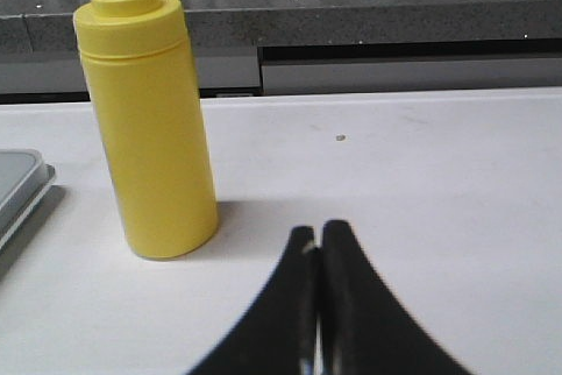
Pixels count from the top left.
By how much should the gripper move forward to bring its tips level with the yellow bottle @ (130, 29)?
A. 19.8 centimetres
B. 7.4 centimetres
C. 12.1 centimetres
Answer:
A.
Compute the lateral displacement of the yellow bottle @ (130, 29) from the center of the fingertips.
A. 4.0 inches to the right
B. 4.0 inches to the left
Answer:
B.
